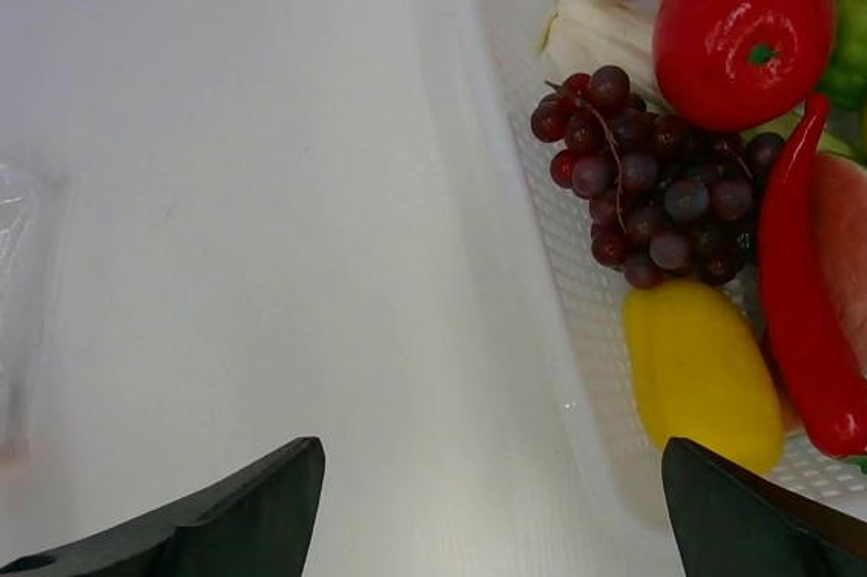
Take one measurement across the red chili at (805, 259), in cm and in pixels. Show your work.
Real span ~ 14.1 cm
Opposite edges: (785, 148), (841, 457)
Apparent span = sqrt((841 - 785)**2 + (457 - 148)**2) = 314 px
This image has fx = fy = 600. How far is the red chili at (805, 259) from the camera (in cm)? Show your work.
Depth = focal length * real span / apparent span = 600 * 14.1 / 314 = 26.9 cm
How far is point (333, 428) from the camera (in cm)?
40.7
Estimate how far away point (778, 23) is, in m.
0.24
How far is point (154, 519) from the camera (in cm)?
9.4
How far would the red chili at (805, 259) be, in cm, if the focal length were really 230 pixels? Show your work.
Depth = focal length * real span / apparent span = 230 * 14.1 / 314 = 10.3 cm
